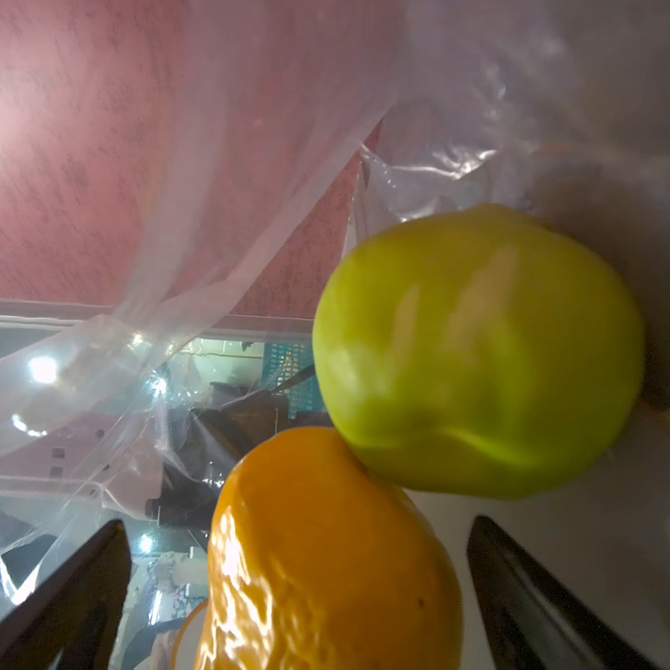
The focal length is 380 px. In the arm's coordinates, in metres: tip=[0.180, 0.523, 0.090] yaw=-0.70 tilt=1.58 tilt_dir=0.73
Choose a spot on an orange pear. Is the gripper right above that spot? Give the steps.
Orange pear: at (322, 550)
Where the gripper would land: (578, 568)
Error right in the picture ≈ 0.011 m (as if seen from straight overhead; perspective puts the point's pixel left of the landing spot)
Error up in the picture ≈ -0.013 m (as if seen from straight overhead; perspective puts the point's pixel above the landing spot)
Picture right, in the arm's axes = (cos(yaw), sin(yaw)) = (cos(-0.70), sin(-0.70)) = (0.765, -0.644)
Picture up, in the arm's axes = (-sin(yaw), cos(yaw)) = (0.644, 0.765)
Move = error right × picture right + error up × picture up = 0.011 × (0.765, -0.644) + (-0.013) × (0.644, 0.765) = (0.000, -0.017) m
Goal = tip + move = (0.180, 0.523) + (0.000, -0.017) = (0.180, 0.506) m
Distance to move = √(0.000² + (-0.017)²) = 0.017 m
Lined up (within 0.02 m)? 0.017 < 0.02, so yes
